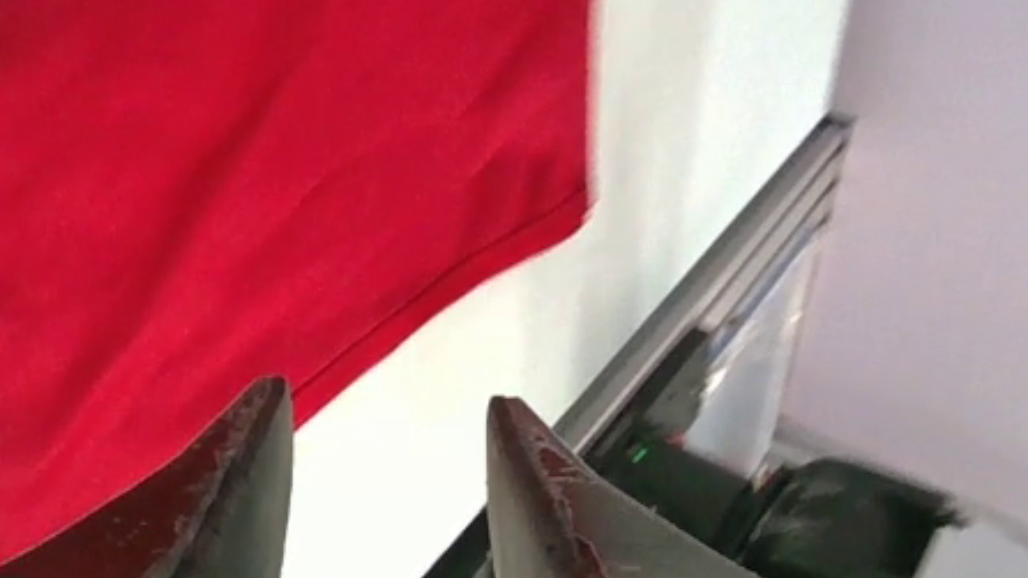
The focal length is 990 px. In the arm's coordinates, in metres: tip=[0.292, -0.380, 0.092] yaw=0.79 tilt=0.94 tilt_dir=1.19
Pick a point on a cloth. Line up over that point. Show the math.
Cloth: at (84, 24)
Spot straight below the gripper: (67, 254)
Gap right in the image ≈ 0.013 m
Gap up in the image ≈ 0.042 m
Image right, in the arm's axes = (cos(yaw), sin(yaw)) = (cos(0.79), sin(0.79)) = (0.704, 0.710)
Image up, in the arm's axes = (-sin(yaw), cos(yaw)) = (-0.710, 0.704)
Move = gap right * image right + gap up * image up = 0.013 * (0.704, 0.710) + 0.042 * (-0.710, 0.704) = (-0.021, 0.039) m
Goal = tip + move = (0.292, -0.380) + (-0.021, 0.039) = (0.271, -0.341) m
Length of the move = sqrt((-0.021)^2 + 0.039^2) = 0.044 m
Lined up to begin with (within 0.02 m)? 0.044 >= 0.02, so no
